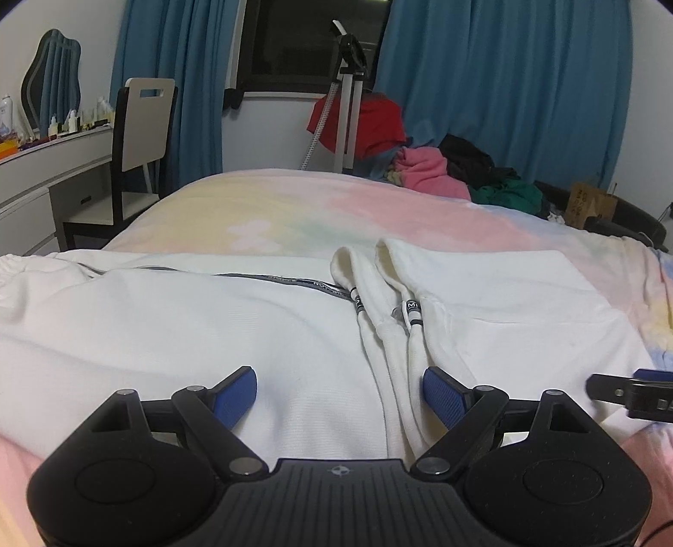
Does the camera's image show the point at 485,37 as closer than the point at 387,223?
No

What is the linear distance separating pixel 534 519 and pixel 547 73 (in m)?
2.05

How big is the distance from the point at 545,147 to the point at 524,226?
4.460 ft

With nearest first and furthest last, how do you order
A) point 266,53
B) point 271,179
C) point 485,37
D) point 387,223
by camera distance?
1. point 387,223
2. point 271,179
3. point 485,37
4. point 266,53

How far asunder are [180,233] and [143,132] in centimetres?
93.5

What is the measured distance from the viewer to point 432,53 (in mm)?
1311

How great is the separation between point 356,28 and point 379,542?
1.92 meters

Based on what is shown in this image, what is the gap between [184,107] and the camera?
1.41 metres

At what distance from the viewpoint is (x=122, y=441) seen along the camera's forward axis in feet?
0.18

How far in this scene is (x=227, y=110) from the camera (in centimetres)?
155.0

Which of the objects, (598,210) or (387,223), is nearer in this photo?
(387,223)

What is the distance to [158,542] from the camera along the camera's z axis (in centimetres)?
3.4

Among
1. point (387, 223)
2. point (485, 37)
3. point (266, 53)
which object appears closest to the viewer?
point (387, 223)

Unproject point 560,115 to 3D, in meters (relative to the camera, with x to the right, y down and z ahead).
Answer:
(1.286, -0.941, 1.365)

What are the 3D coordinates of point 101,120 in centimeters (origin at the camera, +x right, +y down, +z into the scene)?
(-111.1, -75.0, 110.2)

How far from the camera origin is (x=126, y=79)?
1.29 metres

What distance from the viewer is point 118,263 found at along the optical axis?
263 millimetres

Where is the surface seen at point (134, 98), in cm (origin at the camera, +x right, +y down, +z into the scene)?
(-71.8, -63.7, 85.8)

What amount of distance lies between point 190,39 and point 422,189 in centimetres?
144.5

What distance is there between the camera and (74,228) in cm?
104.4

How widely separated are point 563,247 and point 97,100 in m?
2.06

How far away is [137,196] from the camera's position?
4.240 feet

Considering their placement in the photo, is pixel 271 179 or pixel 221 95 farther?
pixel 221 95
